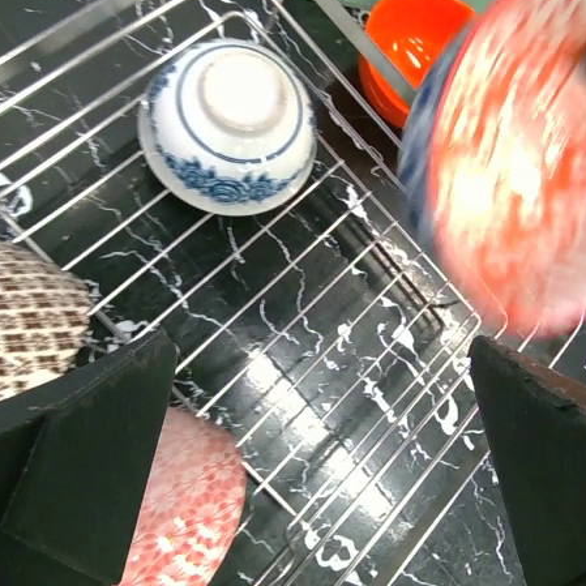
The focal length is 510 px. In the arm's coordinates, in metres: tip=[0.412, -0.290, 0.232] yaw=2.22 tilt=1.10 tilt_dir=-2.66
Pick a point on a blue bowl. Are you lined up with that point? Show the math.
Blue bowl: at (420, 123)
Where the gripper would land if lowered vertically: (231, 364)
Offset right in the image ~ 0.022 m
Offset up in the image ~ 0.062 m
Image right, in the arm's axes = (cos(yaw), sin(yaw)) = (cos(2.22), sin(2.22)) = (-0.605, 0.797)
Image up, in the arm's axes = (-sin(yaw), cos(yaw)) = (-0.797, -0.605)
Move = offset right * image right + offset up * image up = 0.022 * (-0.605, 0.797) + 0.062 * (-0.797, -0.605) = (-0.063, -0.020) m
New position = tip + move = (0.412, -0.290) + (-0.063, -0.020) = (0.349, -0.310) m
Length of the move = sqrt((-0.063)**2 + (-0.020)**2) = 0.066 m
Lined up (within 0.02 m)? 0.066 >= 0.02, so no
